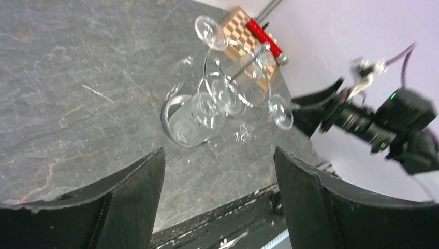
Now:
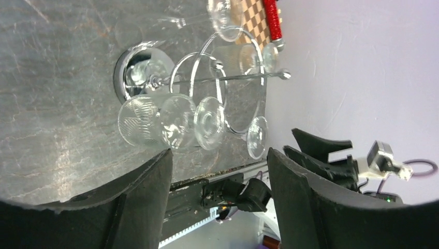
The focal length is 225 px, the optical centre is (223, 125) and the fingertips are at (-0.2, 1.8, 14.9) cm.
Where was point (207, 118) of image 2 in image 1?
[222, 95]
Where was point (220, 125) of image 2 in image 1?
[234, 94]
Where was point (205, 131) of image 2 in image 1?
[225, 103]
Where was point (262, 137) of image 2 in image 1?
[285, 112]
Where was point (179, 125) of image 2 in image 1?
[208, 111]
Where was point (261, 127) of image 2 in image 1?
[278, 103]
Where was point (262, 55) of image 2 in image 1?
[253, 53]
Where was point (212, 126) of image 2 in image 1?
[229, 97]
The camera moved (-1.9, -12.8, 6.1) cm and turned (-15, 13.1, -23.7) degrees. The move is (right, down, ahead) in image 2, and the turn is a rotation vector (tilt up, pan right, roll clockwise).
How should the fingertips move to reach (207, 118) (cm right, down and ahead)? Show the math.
Same point in image 1: (222, 95)
Lens distortion: small
Corrected for the turn = (222, 95) rotated by (15, -13.1, 23.7) degrees = (195, 23)
Shift in y = 23 − 118 = -95 px
Pixels from centre = 23 − 125 = -102 px
Depth = (focal length × move down − pixels from centre × move ahead) / shift = (225 × (-12.8) − (-102) × 6.1) / (-95) = (-2880 − (-622.2)) / (-95) = -2257.8 / (-95) = 23.8 cm
Right of the camera = (x − centre x) × depth / focal length = (207 − 223) × 23.8 / 225 = -1.7 cm
Down from the camera = (y − centre y) × depth / focal length = (118 − 125) × 23.8 / 225 = -0.7 cm
From the fingertips = (right, down, depth) − fingertips = (-1.7, -0.7, 23.8) − (-0.2, 1.8, 14.9) = (-1.5, -2.5, 8.9) cm
Between the fingers? no
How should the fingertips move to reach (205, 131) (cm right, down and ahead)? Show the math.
Same point in image 1: (225, 103)
Lens distortion: small
Corrected for the turn = (225, 103) rotated by (15, -13.1, 23.7) degrees = (195, 33)
Shift in y = 33 − 131 = -98 px
Pixels from centre = 33 − 125 = -92 px
Depth = (focal length × move down − pixels from centre × move ahead) / shift = (225 × (-12.8) − (-92) × 6.1) / (-98) = (-2880 − (-561.2)) / (-98) = -2318.8 / (-98) = 23.7 cm
Right of the camera = (x − centre x) × depth / focal length = (205 − 223) × 23.7 / 225 = -1.9 cm
Down from the camera = (y − centre y) × depth / focal length = (131 − 125) × 23.7 / 225 = 0.6 cm
From the fingertips = (right, down, depth) − fingertips = (-1.9, 0.6, 23.7) − (-0.2, 1.8, 14.9) = (-1.7, -1.2, 8.8) cm
Between the fingers? no
